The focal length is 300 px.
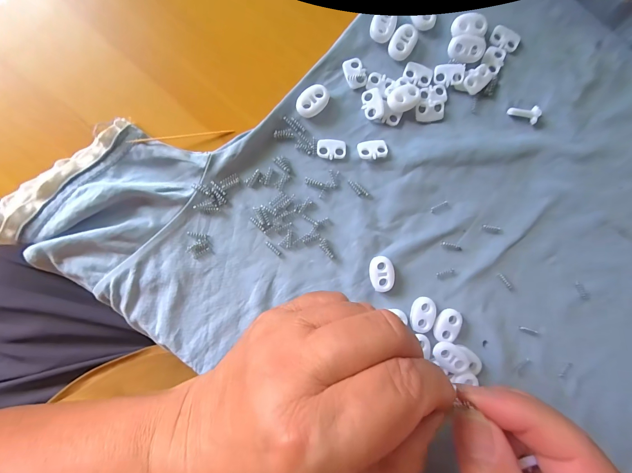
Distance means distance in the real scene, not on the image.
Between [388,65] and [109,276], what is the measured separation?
22.0cm

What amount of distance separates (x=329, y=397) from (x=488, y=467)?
0.072m

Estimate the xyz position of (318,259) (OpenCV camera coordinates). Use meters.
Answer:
(0.002, 0.015, 0.194)

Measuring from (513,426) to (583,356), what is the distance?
0.135m

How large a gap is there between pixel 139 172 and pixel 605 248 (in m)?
0.306

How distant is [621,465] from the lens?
19.8cm

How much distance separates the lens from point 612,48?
0.664 feet

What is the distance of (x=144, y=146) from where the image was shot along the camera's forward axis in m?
0.183

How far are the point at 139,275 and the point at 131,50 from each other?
21.34 inches

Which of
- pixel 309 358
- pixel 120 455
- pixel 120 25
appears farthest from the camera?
pixel 120 25

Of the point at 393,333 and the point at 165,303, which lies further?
the point at 165,303

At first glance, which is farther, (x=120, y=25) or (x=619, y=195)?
(x=120, y=25)

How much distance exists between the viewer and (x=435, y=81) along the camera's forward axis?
19.6cm

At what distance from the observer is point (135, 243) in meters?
0.187

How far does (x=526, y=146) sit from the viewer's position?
197mm

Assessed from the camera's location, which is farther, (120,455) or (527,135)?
(527,135)

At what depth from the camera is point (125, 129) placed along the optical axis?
18.1cm

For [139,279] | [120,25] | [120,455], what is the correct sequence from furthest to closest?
[120,25]
[139,279]
[120,455]

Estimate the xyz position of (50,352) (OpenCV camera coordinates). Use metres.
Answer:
(-0.245, 0.107, 0.280)

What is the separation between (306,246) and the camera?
0.194m

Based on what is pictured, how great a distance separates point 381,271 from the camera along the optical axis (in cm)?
19.0

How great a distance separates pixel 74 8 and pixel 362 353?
640 mm

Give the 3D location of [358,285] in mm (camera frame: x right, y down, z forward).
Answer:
(27, 31, 193)
